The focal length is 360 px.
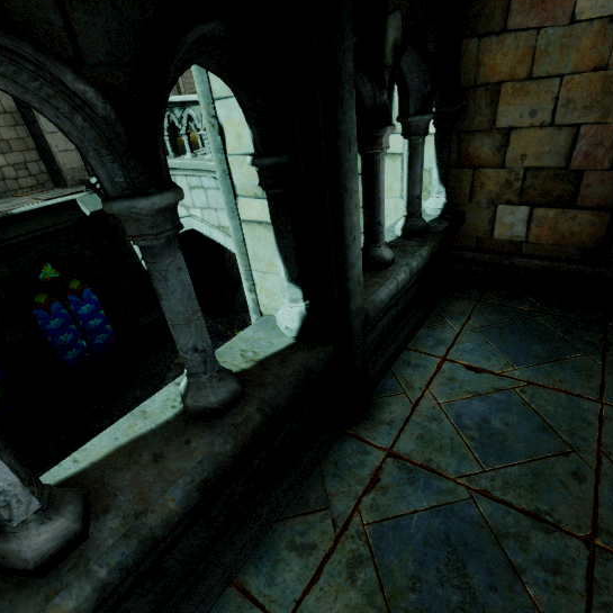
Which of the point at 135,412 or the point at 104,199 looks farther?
the point at 135,412

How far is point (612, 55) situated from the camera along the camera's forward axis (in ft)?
11.7

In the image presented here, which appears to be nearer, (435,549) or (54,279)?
(435,549)

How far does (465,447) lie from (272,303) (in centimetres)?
195

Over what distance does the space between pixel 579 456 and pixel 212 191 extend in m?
8.01

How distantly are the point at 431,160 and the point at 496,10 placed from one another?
1.59 meters

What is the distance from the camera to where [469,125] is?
4.55 m

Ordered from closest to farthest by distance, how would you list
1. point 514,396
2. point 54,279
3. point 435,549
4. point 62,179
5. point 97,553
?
point 97,553
point 435,549
point 514,396
point 54,279
point 62,179

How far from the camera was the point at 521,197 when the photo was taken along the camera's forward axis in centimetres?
454

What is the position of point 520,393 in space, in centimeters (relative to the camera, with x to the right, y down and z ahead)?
(198, 80, 321)

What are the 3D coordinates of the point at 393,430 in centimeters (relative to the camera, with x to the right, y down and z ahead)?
(75, 108, 304)

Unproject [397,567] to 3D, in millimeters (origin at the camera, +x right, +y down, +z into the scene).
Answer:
(565, 1617, 2123)

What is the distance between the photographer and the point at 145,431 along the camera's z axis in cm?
209

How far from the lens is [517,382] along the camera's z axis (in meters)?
3.33

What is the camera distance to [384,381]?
3573 millimetres

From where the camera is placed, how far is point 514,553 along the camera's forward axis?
2.10m

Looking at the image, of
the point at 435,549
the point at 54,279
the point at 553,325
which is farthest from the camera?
the point at 54,279

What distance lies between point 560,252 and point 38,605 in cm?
565

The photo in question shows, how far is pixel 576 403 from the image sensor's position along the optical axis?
119 inches

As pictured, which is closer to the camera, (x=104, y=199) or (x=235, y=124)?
(x=104, y=199)

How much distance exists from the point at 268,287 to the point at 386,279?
1172 millimetres

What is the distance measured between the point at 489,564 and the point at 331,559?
38.1 inches

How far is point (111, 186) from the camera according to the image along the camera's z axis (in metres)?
1.52
